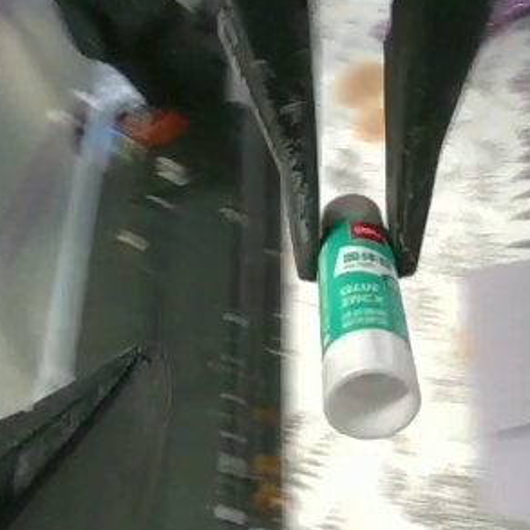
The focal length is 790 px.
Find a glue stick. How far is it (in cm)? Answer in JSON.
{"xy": [368, 351], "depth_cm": 15.5}
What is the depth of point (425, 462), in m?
0.37
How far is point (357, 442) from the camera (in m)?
0.39
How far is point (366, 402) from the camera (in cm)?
15.6
